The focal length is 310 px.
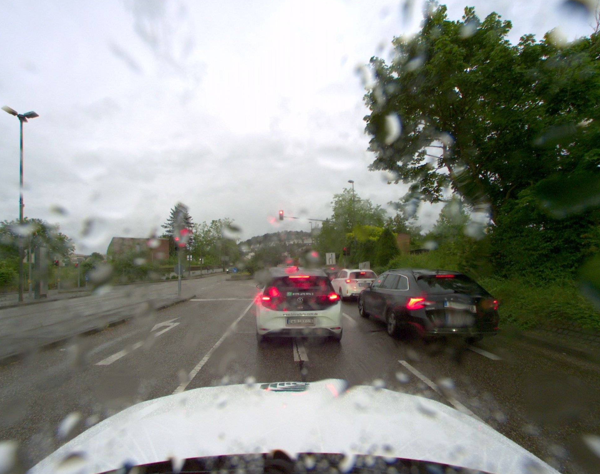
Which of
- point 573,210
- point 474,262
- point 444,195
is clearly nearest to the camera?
point 573,210

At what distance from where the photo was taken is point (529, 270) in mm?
8990

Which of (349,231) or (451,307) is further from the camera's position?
(349,231)

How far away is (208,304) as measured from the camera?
1262cm

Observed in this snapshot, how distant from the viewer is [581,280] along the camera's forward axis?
8.11 metres

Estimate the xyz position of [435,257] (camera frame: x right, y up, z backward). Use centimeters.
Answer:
(840, -137, -1965)

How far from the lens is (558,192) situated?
8860mm

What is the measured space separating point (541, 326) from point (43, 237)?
84.8 meters

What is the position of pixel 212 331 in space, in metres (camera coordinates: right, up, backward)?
(-2.14, -2.26, -7.05)

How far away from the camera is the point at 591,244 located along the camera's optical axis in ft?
26.7

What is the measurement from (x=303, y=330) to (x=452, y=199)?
11.0 meters

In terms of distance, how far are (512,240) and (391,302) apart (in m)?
5.74

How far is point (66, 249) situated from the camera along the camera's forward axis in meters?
66.2

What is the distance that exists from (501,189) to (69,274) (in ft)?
160

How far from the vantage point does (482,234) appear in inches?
438

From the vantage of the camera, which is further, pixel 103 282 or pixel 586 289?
pixel 103 282

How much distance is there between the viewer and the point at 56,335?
610 centimetres

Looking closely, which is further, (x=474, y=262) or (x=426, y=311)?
(x=474, y=262)

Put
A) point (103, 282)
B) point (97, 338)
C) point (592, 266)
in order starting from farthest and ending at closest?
point (103, 282), point (592, 266), point (97, 338)

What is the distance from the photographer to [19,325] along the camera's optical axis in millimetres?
8159

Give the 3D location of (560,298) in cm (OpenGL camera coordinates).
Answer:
(568, -135, -699)

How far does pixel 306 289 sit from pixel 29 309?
45.5 ft

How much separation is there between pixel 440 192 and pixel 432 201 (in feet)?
1.65
